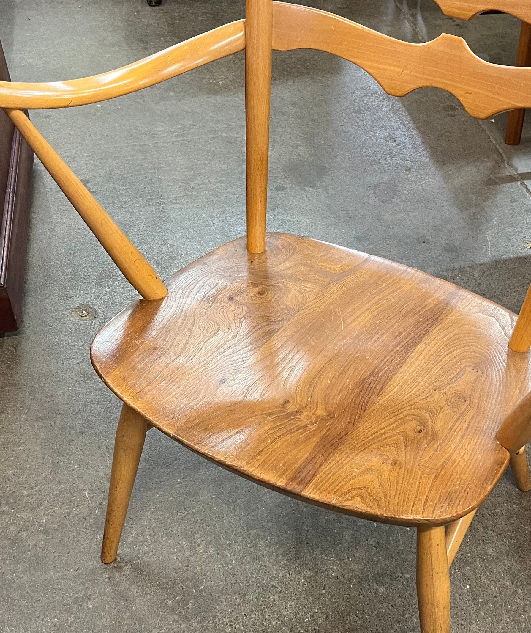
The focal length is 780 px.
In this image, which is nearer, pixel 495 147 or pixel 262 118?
pixel 262 118

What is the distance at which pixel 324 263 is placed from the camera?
3.48 feet

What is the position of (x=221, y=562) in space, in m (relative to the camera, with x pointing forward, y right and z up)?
(1.19, -0.07, -0.38)

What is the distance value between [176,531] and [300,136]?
1255 millimetres

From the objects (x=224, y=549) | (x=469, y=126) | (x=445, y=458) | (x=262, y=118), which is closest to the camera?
(x=445, y=458)

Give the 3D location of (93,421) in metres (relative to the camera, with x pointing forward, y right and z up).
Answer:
(1.42, -0.31, -0.19)

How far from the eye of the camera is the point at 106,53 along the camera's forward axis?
2521 millimetres

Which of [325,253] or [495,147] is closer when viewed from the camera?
[325,253]

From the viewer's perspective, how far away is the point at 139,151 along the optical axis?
2.11m

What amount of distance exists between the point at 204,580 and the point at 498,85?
81 centimetres

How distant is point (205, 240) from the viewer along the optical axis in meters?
1.81

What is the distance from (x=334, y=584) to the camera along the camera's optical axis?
116cm

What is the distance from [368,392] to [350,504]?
160 millimetres

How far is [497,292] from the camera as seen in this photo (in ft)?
5.37

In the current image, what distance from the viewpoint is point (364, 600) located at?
3.73 feet

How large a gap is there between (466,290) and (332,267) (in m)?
0.19

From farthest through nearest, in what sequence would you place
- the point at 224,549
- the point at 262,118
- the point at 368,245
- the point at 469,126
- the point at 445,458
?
1. the point at 469,126
2. the point at 368,245
3. the point at 224,549
4. the point at 262,118
5. the point at 445,458

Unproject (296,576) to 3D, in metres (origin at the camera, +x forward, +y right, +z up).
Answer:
(1.17, 0.05, -0.39)

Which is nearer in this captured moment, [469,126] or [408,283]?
[408,283]

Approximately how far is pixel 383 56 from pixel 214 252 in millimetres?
342

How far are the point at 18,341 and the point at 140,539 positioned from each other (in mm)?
544

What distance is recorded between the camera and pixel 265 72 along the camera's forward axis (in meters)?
0.98

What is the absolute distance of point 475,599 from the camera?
1.13 meters
